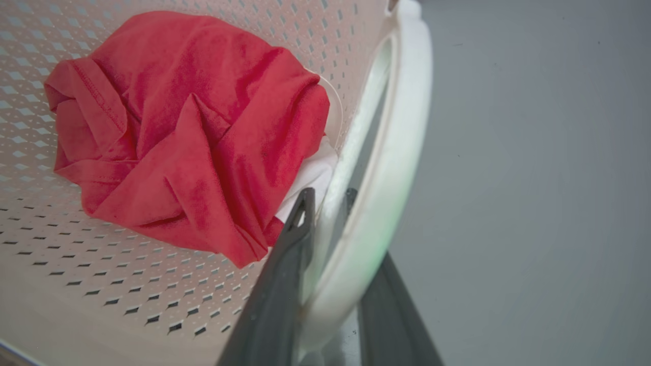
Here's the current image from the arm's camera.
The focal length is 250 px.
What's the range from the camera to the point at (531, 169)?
0.431 m
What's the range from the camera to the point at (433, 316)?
0.397 m
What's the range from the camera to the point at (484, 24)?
0.461 m
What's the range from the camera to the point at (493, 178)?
0.428 m
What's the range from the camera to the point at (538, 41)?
0.458 m
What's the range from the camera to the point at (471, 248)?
0.412 m
